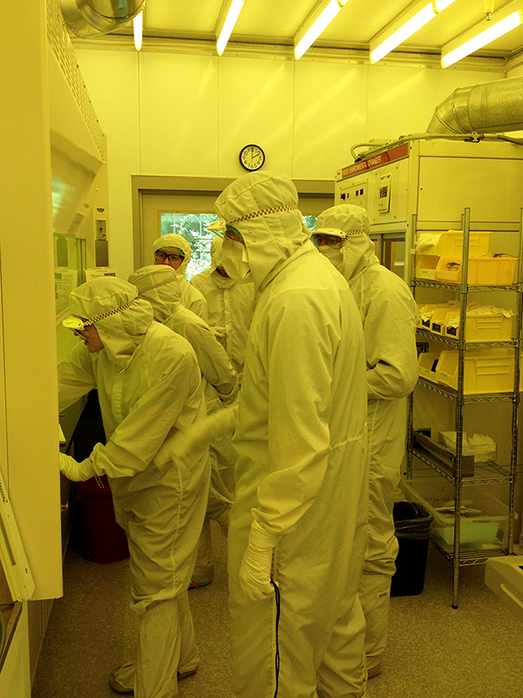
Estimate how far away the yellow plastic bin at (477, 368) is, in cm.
300.0
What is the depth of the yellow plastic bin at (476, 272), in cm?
290.2
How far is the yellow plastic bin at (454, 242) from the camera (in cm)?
304.5
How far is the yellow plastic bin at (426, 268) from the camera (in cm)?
321.3
